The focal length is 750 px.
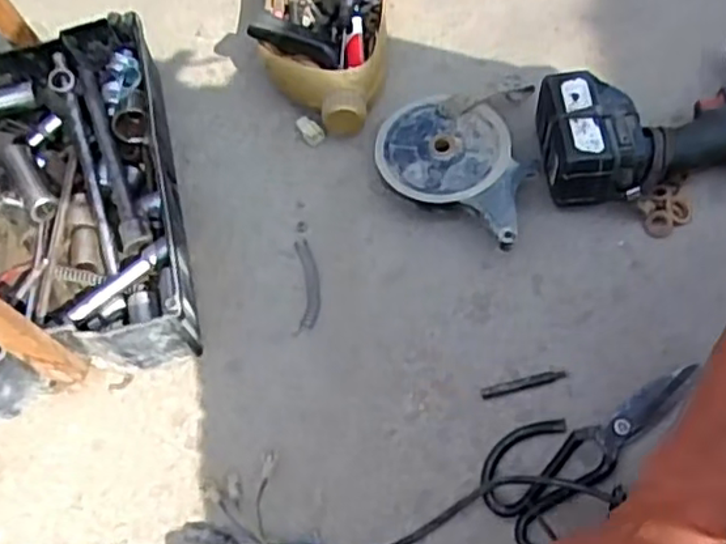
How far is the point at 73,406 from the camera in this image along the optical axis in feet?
2.108

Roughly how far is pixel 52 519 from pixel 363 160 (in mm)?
395

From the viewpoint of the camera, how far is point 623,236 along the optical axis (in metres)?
0.635

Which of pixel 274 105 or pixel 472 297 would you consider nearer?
pixel 472 297

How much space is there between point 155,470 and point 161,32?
1.465ft

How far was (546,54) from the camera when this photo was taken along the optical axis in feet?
2.359

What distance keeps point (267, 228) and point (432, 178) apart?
6.24 inches

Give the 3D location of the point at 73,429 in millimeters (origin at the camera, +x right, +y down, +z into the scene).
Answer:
(-234, 128, 636)

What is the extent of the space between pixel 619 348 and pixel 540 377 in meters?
0.069

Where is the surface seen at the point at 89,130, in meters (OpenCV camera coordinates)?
(-0.251, -0.132, 0.712)

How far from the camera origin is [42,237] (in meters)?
0.678

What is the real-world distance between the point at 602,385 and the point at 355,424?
20.0cm

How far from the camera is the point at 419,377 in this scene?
614 mm

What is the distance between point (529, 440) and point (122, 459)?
323mm

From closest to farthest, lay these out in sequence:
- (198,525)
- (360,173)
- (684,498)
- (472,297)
(684,498) → (198,525) → (472,297) → (360,173)

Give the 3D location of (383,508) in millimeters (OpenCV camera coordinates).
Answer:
(17, 178, 570)

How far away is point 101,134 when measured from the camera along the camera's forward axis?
27.86 inches

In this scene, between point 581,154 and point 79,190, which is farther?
point 79,190

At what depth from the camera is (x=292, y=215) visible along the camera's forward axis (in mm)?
693

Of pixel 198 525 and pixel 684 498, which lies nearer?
pixel 684 498

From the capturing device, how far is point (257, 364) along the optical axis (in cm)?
64.2

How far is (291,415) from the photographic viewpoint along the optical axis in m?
0.619

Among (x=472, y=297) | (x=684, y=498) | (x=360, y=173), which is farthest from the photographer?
(x=360, y=173)
